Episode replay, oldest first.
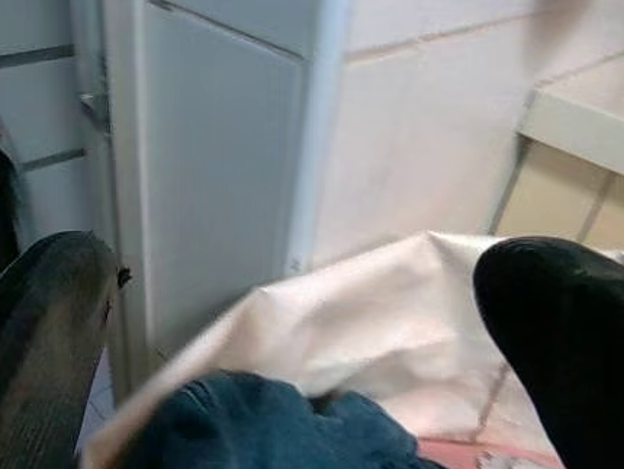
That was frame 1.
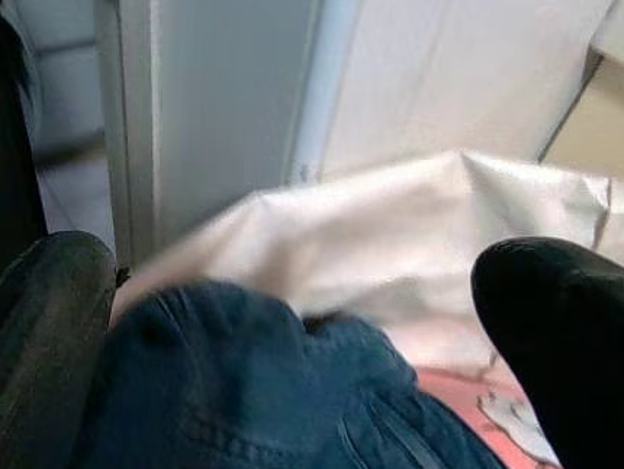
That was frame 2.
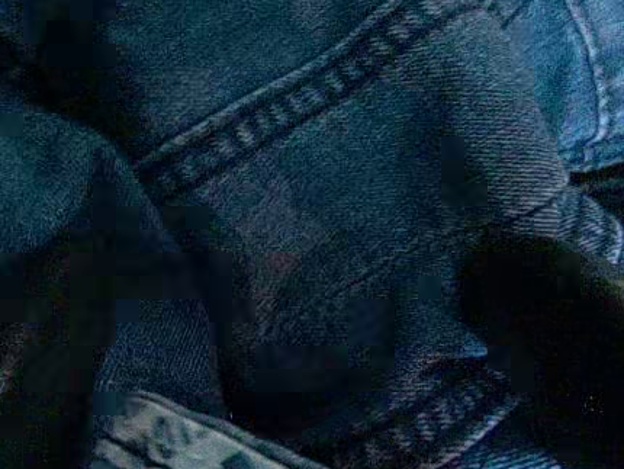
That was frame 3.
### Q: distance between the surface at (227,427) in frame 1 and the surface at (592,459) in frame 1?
18.0 cm

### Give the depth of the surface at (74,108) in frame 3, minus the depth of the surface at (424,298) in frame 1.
-22.0 cm

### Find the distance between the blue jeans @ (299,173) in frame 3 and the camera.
10.7 cm

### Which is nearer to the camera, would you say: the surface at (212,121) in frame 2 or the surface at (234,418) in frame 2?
the surface at (234,418) in frame 2

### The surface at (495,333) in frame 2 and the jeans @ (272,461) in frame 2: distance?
14.7 cm

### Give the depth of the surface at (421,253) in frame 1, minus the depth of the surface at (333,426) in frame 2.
5.8 cm

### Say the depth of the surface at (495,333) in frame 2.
9.8 cm

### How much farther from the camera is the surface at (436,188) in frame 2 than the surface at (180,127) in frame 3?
16.9 cm

